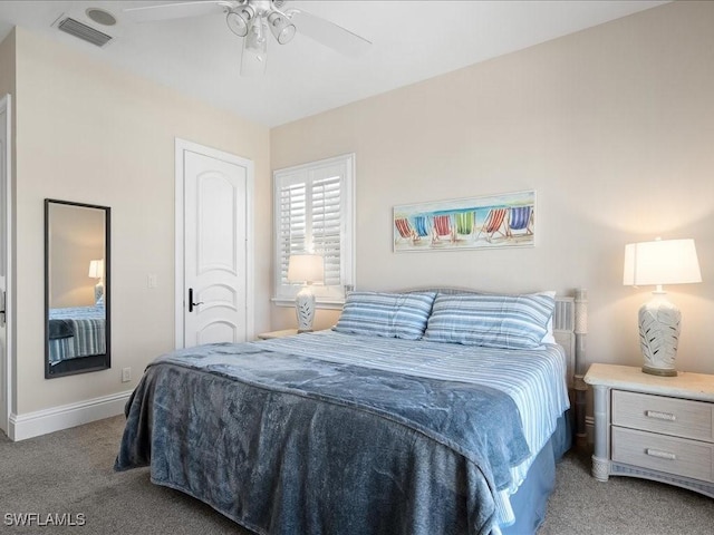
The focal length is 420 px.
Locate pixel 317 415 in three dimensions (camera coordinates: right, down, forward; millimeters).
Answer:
(-146, 544, 1556)

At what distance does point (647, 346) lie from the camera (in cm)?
242

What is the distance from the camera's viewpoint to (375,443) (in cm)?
141

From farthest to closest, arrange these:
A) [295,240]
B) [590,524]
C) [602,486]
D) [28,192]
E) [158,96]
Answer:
1. [295,240]
2. [158,96]
3. [28,192]
4. [602,486]
5. [590,524]

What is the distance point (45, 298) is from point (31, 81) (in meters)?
1.53

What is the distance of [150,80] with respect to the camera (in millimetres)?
3699

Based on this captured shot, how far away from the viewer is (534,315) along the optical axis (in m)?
2.67

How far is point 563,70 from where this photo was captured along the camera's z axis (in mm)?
2998

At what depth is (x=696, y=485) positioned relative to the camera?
84.2 inches

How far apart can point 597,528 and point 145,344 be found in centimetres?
343

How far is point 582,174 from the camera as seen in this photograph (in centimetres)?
293

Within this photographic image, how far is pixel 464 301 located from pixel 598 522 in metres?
1.43

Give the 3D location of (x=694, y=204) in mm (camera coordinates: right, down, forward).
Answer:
(2043, -382, 2559)

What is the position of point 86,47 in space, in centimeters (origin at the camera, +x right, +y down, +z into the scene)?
(-204, -166, 318)

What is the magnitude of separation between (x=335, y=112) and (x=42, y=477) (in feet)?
12.0

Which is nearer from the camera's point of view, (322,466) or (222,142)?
(322,466)

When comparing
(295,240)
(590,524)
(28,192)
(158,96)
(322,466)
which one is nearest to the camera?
(322,466)

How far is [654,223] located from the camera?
8.79 ft

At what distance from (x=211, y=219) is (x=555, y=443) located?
11.4 feet

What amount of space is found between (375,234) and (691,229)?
2.31 m

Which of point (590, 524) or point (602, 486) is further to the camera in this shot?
point (602, 486)

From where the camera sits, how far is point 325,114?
4.33 meters

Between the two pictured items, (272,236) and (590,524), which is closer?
(590,524)
